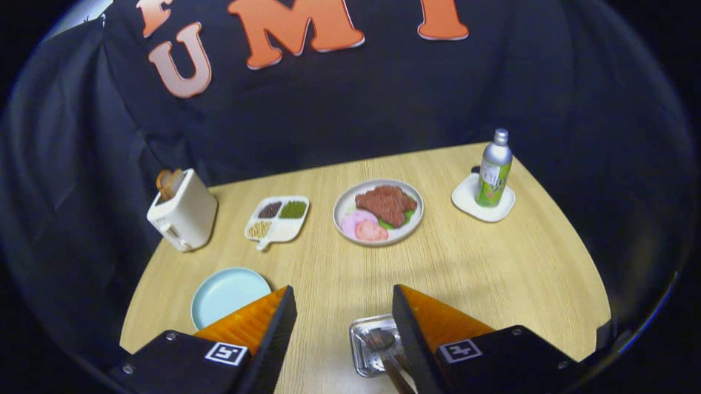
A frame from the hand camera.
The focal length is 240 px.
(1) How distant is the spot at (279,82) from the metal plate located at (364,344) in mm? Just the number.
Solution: 787
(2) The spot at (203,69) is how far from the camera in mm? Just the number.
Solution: 601
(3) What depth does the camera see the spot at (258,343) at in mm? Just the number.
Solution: 78
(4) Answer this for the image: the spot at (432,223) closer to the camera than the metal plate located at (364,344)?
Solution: no
